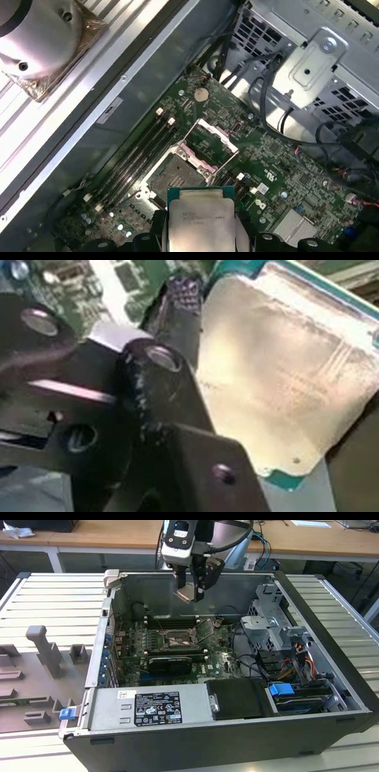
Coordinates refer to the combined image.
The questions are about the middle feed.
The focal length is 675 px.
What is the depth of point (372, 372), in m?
0.142
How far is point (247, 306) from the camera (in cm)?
13.5
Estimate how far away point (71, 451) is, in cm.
10.6
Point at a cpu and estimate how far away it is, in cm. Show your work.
Pixel: (288, 370)
Edge pixels: (201, 324), (358, 415)
Apparent span = √((358 − 201)² + (415 − 324)²) = 181 px
Physical span ≈ 4.0 cm
Depth = focal length × physical span / apparent span = 675 × 4.0 / 181 = 14.9 cm
